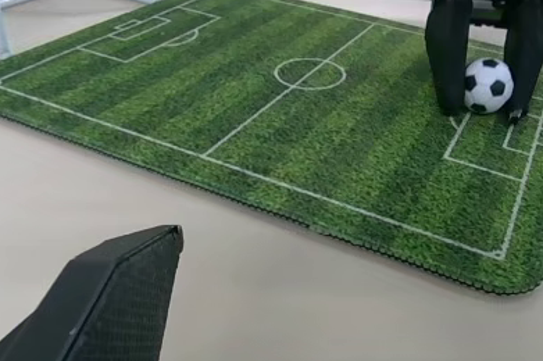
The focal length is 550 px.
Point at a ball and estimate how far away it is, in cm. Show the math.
Pixel: (488, 84)
Opposite edges: (488, 59), (488, 113)
Size in pixels = 113 − 59 = 54 px
True size ≈ 2.2 cm
Distance = focal length × true size ÷ size in pixels = 550 × 2.2 ÷ 54 = 22.4 cm
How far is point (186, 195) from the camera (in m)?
0.174
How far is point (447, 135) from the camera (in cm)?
21.7
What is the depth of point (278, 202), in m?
0.172
